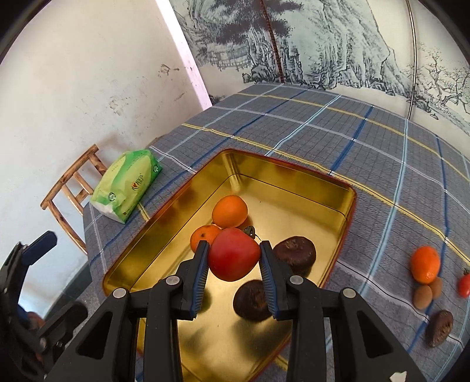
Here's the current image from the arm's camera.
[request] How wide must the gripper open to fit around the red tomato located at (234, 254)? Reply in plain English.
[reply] My estimate is 29 mm.
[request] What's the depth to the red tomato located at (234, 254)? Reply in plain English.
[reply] It's 103 mm away.
